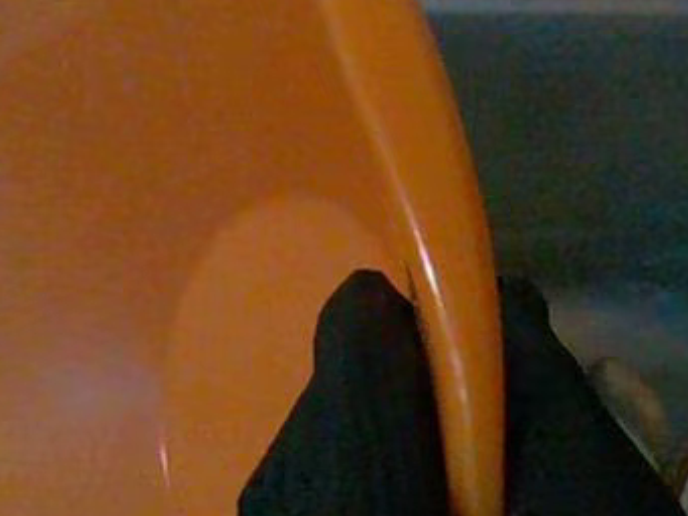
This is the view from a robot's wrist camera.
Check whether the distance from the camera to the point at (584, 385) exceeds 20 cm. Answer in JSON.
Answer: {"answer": false}
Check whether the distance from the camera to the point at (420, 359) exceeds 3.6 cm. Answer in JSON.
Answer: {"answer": true}
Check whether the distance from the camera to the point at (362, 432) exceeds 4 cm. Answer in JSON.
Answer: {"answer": true}
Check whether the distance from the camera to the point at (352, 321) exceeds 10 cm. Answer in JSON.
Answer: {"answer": false}
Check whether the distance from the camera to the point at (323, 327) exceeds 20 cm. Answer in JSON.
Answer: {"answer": false}
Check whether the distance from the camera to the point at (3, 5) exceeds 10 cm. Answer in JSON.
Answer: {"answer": true}
